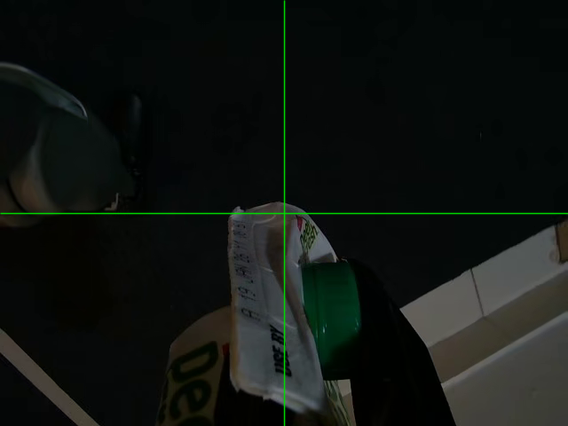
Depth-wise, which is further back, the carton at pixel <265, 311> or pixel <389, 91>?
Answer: Pixel <389, 91>
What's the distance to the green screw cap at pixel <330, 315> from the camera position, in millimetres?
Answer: 70 millimeters
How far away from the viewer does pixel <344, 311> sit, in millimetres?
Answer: 70 millimeters
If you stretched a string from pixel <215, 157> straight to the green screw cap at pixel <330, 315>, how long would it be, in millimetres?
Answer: 565 millimeters
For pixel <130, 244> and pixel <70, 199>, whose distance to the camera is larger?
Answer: Pixel <130, 244>
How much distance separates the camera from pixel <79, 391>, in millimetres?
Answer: 644 millimeters
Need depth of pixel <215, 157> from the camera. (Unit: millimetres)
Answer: 609 millimeters
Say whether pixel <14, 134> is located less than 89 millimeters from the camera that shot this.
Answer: No
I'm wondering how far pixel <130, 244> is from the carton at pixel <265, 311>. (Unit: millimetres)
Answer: 607 millimeters
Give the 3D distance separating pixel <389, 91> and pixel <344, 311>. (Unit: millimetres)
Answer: 644 millimeters
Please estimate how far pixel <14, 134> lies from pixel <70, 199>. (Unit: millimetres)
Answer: 62 millimeters
